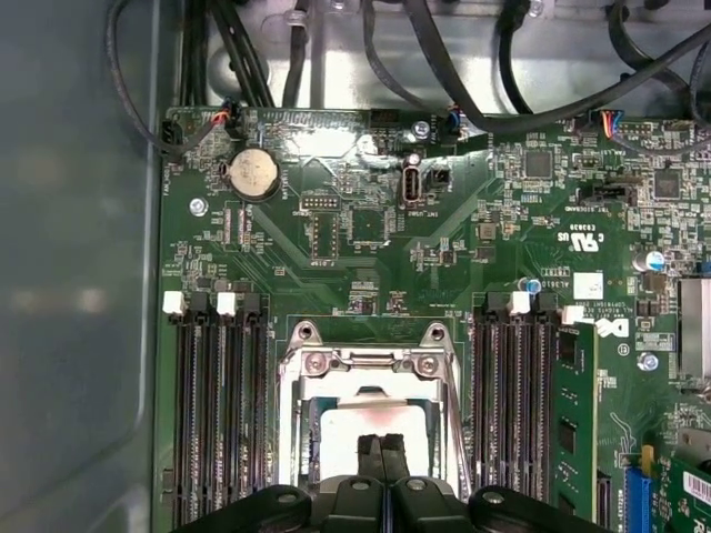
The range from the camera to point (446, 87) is 15.3 centimetres.
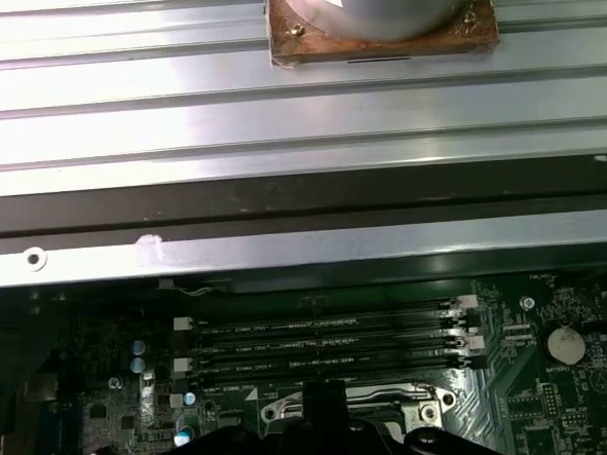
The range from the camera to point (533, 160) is 8.5 centimetres.
